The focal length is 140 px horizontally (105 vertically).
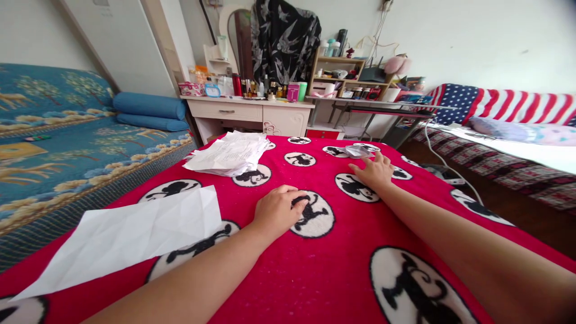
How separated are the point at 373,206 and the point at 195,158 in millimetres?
452

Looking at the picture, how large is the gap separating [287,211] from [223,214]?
0.13 metres

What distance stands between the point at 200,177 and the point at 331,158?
42.3 centimetres

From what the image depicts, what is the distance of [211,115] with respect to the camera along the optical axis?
3.657 feet

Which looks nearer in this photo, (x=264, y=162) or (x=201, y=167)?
(x=201, y=167)

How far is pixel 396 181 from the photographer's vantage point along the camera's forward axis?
39.5 cm

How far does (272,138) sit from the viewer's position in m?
0.67

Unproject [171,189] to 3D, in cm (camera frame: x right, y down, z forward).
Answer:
(-26.5, 8.9, 32.2)

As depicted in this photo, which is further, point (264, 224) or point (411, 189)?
point (411, 189)

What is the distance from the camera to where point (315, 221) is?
26.2 cm

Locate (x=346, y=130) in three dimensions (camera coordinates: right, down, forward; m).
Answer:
(0.676, -0.435, 1.514)

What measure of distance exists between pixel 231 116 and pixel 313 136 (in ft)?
2.31

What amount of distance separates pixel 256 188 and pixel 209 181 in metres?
0.13

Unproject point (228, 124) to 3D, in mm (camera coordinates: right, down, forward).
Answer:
(-657, -555, 1596)

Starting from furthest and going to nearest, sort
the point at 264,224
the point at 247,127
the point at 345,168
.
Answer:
the point at 247,127 → the point at 345,168 → the point at 264,224

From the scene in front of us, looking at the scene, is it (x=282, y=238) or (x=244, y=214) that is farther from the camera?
(x=244, y=214)

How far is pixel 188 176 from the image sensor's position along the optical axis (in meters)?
0.37

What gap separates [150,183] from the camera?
336 mm

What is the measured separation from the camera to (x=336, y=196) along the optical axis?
0.33m

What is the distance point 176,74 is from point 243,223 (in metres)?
1.43

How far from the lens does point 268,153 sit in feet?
1.69

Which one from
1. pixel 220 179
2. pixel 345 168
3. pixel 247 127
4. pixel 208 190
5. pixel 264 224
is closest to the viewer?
pixel 264 224

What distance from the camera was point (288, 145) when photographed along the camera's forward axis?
0.60 metres
